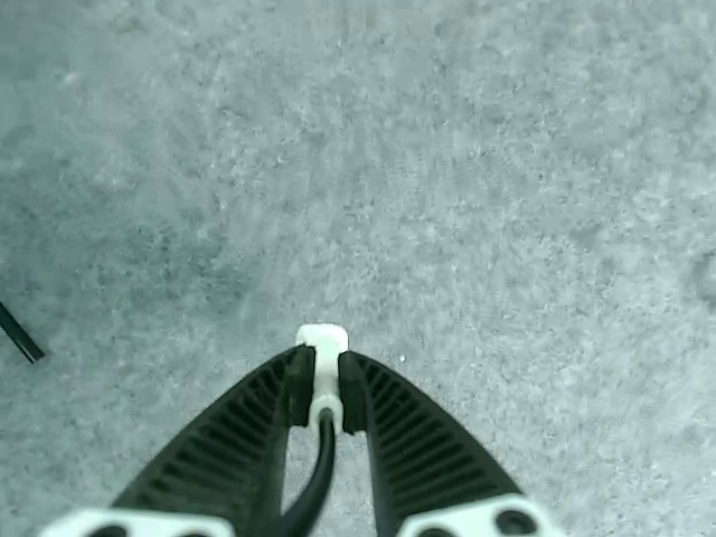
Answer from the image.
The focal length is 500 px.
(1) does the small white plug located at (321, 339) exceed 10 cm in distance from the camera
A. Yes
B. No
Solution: A
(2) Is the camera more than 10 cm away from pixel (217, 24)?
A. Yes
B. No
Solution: A
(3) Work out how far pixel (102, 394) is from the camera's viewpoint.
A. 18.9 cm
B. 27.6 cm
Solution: A
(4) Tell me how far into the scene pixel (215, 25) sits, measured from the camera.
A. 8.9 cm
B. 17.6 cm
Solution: B
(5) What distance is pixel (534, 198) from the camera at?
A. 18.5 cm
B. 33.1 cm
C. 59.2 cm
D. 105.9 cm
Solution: A
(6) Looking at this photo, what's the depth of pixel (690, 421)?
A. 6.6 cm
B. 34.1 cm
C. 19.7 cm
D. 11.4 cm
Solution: C
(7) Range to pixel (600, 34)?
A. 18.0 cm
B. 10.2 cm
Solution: A
